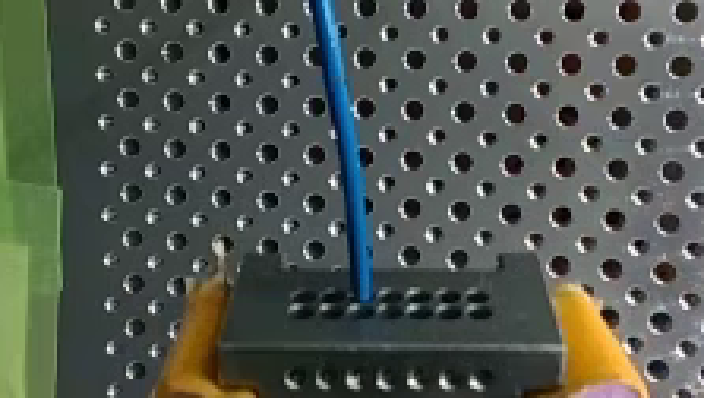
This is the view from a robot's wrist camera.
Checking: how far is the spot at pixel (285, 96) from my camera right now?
38.4cm
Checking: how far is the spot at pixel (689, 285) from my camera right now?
36.9cm
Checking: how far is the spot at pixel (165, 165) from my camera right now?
40.1cm
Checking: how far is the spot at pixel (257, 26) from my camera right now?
38.1cm
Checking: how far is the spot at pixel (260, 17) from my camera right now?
38.0cm
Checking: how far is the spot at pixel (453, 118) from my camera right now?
37.3cm
